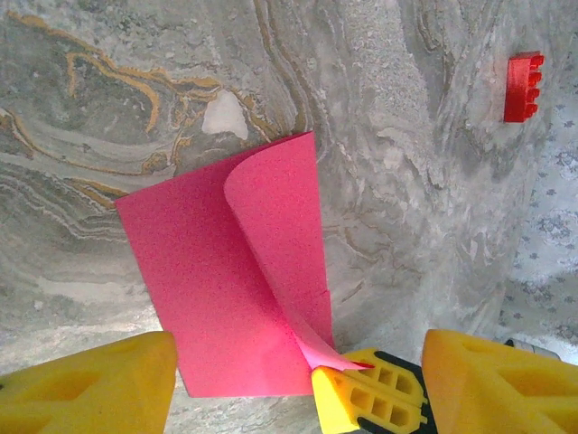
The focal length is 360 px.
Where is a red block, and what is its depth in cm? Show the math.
Position in the image: (525, 74)
Edges: (520, 122), (527, 52)
Apparent span = sqrt((527 - 520)^2 + (122 - 52)^2) = 70 px
Physical span ≈ 6.7 cm
Distance from the camera = focal length * physical span / apparent span = 360 * 6.7 / 70 = 34.5 cm
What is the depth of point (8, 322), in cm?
10.3
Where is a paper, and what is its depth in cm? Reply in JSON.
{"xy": [226, 239], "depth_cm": 15.2}
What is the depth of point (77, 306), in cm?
11.6
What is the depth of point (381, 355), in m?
0.223
